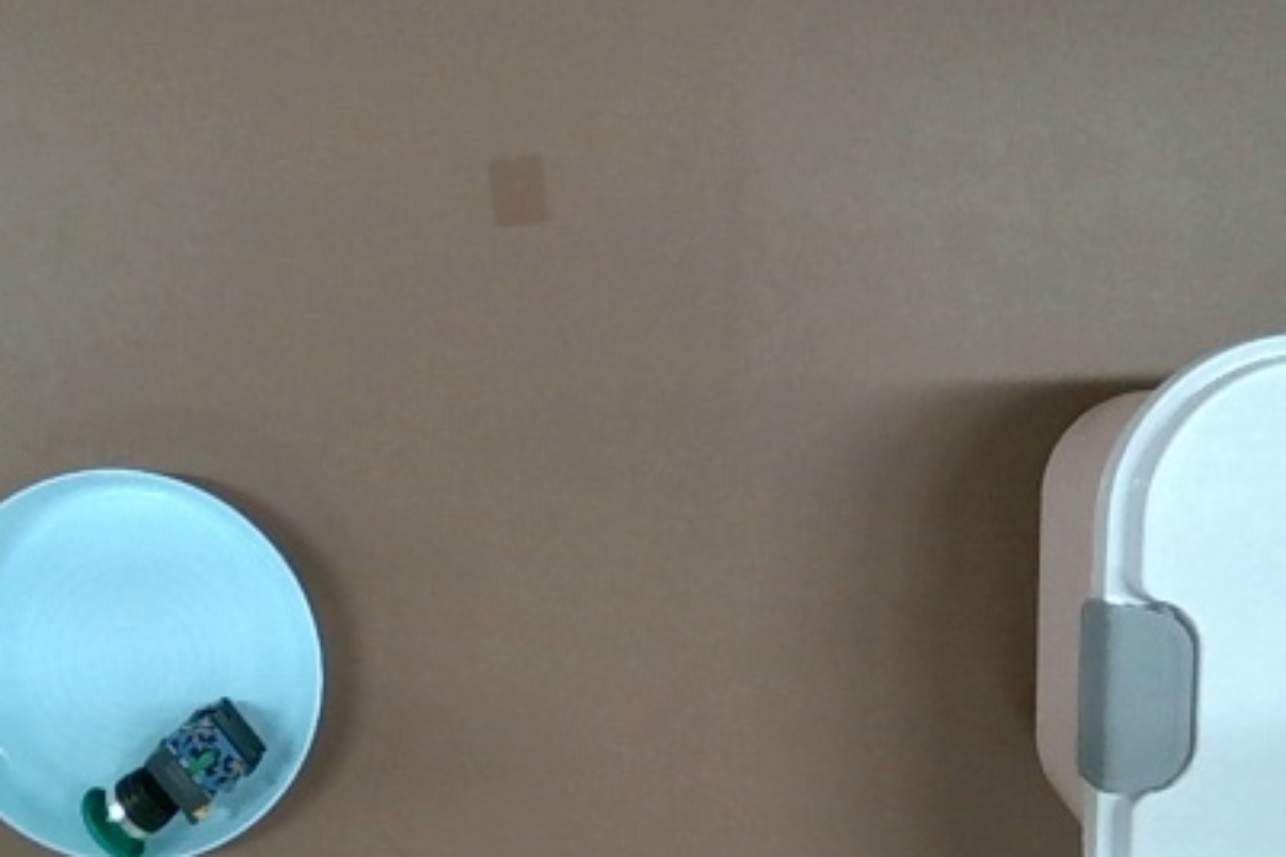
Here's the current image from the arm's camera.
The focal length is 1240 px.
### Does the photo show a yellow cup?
no

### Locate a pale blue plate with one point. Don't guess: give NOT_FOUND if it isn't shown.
(62, 621)

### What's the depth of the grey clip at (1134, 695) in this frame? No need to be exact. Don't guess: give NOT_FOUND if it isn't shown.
412 millimetres

